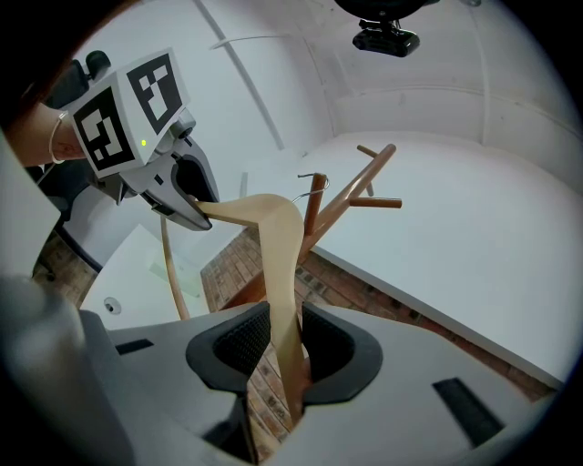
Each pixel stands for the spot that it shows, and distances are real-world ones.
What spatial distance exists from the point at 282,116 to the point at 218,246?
1.317m

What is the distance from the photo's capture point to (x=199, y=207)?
148 mm

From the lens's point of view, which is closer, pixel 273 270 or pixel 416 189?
pixel 273 270

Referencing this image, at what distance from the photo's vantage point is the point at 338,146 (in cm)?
127.5

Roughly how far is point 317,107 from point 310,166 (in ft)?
2.597

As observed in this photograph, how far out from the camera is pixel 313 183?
0.160 m

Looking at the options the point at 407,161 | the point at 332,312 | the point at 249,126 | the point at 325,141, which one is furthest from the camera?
the point at 325,141

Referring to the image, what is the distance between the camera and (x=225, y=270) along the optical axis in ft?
2.883

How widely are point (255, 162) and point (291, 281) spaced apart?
123.1 cm

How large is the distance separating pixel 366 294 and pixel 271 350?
0.427 metres

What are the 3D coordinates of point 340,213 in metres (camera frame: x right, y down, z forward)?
(0.081, -0.031, 0.219)

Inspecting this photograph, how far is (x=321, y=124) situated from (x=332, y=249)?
61.63 inches

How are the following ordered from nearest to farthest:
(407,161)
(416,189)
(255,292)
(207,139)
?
(255,292), (416,189), (407,161), (207,139)

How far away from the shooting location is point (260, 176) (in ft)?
3.857

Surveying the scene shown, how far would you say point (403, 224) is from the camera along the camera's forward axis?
1.481ft

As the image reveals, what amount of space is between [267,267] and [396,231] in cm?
53.9

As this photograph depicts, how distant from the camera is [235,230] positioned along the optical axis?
1123 mm

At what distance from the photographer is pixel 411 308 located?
34.1cm

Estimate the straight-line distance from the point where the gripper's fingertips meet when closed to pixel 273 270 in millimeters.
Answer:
23

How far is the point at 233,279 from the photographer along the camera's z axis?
31.07 inches

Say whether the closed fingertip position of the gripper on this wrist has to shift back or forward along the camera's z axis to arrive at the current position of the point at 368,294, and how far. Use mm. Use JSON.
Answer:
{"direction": "forward", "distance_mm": 339}

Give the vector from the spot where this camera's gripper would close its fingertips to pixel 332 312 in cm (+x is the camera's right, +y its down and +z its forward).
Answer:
(3.3, -0.1, -2.7)

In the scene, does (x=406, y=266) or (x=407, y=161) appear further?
(x=407, y=161)

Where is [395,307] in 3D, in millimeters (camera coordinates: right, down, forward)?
(359, 258, 372)

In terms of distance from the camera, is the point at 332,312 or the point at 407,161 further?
the point at 407,161

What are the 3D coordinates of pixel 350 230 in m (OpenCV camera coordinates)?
(0.245, -0.006, 0.548)

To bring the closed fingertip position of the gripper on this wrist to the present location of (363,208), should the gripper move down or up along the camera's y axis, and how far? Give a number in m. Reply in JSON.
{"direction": "up", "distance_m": 0.162}
